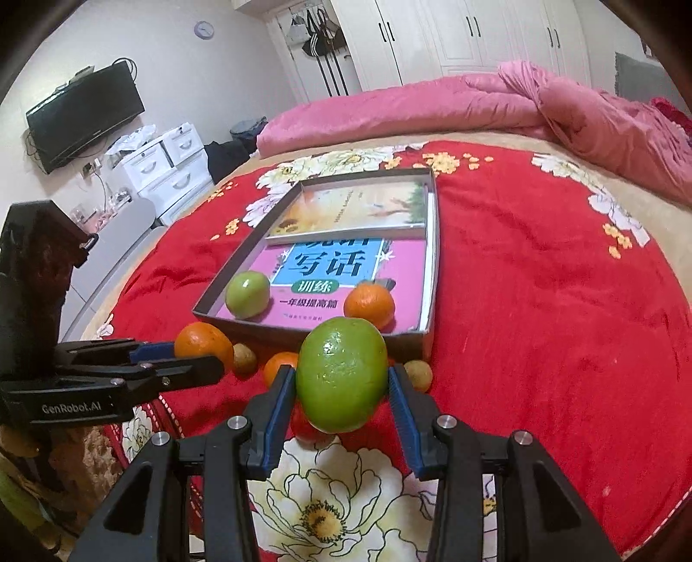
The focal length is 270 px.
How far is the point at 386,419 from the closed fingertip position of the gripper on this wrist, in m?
0.060

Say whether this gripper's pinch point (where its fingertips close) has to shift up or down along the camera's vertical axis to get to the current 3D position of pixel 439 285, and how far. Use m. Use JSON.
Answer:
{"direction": "up", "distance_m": 0.051}

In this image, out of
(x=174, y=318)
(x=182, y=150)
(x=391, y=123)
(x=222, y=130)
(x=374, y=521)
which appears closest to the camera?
(x=374, y=521)

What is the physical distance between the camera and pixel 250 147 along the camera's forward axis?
1.566 m

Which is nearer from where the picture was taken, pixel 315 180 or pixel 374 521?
pixel 374 521

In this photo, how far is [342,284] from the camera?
0.833ft

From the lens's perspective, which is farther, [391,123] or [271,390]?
[391,123]

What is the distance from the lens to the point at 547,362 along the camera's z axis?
143 millimetres

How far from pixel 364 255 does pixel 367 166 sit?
0.268 meters

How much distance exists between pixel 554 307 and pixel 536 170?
0.931 ft

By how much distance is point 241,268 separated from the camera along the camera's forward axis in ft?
1.009

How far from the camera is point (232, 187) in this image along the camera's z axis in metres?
0.583

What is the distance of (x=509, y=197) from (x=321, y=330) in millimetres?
312

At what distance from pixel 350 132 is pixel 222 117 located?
192.4 centimetres

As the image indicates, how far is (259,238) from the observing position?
33.6 cm

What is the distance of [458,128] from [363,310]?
2.191 feet

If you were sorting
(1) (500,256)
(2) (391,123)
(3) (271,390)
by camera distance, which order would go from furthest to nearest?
1. (2) (391,123)
2. (1) (500,256)
3. (3) (271,390)

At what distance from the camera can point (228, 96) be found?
1.722 meters

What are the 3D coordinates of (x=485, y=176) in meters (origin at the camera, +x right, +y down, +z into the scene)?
(0.211, -0.188, 0.322)

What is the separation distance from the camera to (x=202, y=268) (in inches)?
14.49

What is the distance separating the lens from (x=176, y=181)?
3.851ft

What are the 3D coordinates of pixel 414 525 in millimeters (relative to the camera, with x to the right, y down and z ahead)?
(41, 128, 108)

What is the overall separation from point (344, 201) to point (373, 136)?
42.7cm

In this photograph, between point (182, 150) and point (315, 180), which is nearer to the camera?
point (315, 180)

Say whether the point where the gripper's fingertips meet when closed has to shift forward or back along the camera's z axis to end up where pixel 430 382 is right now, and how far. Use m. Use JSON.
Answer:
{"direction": "forward", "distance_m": 0.032}

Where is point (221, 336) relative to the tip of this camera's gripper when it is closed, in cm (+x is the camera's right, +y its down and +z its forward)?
(-8.0, -1.4, 2.9)

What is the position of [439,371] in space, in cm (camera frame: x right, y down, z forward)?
(6.6, 4.7, 16.9)
